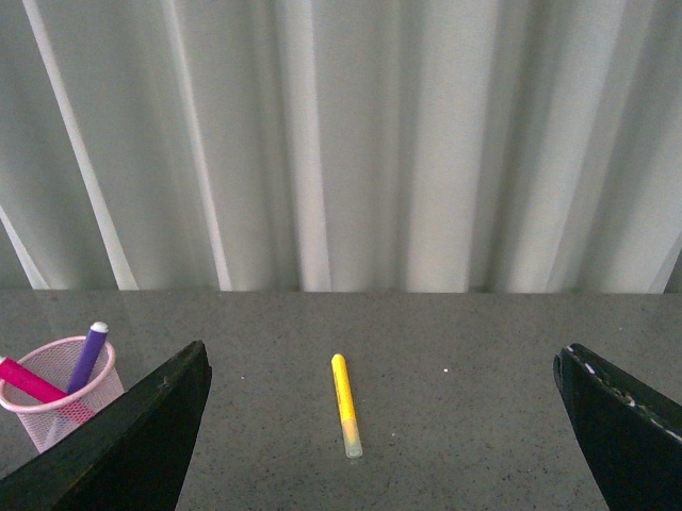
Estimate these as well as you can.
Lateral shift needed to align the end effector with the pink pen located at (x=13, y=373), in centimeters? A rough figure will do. 28 cm left.
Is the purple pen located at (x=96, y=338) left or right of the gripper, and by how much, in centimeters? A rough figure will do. 23 cm left.
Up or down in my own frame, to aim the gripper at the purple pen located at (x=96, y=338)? Down.
